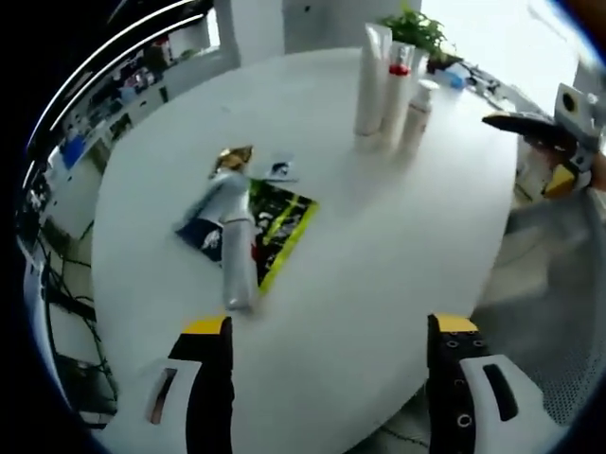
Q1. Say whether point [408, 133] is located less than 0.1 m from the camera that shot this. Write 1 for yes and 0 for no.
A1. 0

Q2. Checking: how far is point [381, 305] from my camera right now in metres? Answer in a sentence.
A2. Point [381, 305] has a depth from the camera of 0.169 m.

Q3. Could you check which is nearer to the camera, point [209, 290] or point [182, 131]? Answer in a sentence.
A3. In the comparison between point [209, 290] and point [182, 131], the closer to the camera is point [209, 290].

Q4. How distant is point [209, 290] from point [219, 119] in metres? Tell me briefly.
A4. Straight-line distance, point [219, 119] to point [209, 290]: 0.375 m.

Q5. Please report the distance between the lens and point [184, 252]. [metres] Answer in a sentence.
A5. From the lens, point [184, 252] is about 0.195 m away.

